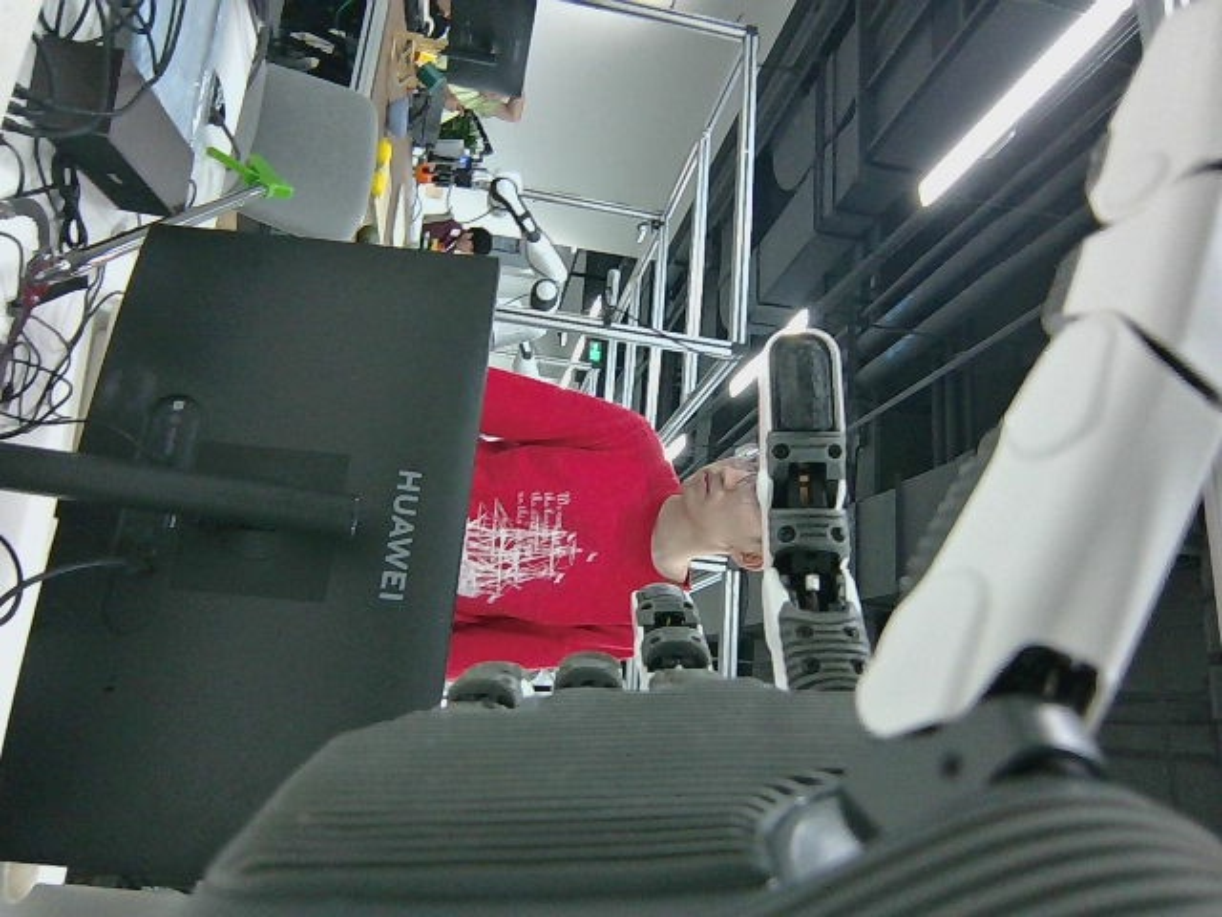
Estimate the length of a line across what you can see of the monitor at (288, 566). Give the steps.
Actual span ≈ 32.0 cm
Edge pixels: (58, 535), (453, 589)
Apparent span = √((453 - 58)² + (589 - 535)²) = 399 px
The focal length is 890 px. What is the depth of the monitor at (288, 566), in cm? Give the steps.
Distance from the camera = focal length × actual span / apparent span = 890 × 32.0 / 399 = 71.4 cm
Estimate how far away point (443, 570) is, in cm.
71.8
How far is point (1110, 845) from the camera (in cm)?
9.8
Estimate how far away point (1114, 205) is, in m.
0.15
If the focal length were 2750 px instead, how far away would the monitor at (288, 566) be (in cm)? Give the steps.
Distance from the camera = focal length × actual span / apparent span = 2750 × 32.0 / 399 = 220.6 cm
